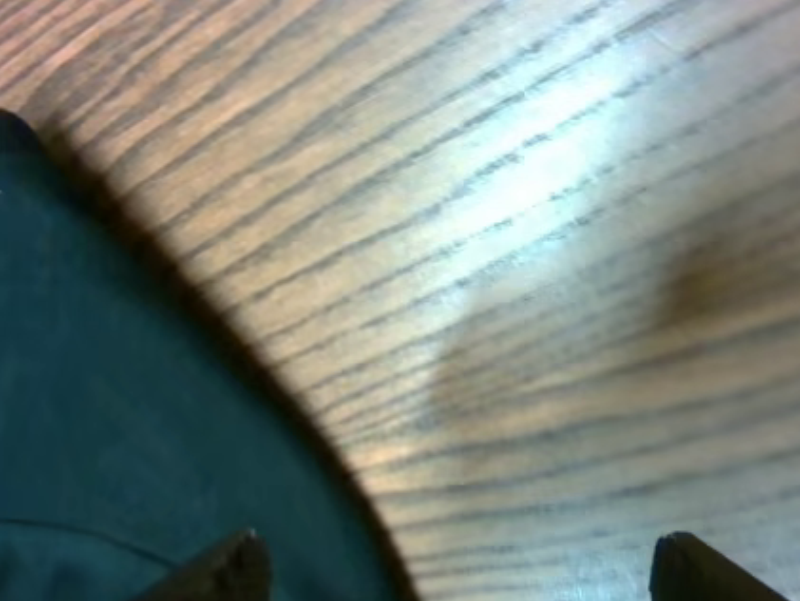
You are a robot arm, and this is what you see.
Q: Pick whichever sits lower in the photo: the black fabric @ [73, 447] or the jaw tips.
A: the jaw tips
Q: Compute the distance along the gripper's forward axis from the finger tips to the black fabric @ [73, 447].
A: ~7.8cm
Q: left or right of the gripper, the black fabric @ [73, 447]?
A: left
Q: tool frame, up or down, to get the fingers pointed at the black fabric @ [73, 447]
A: down
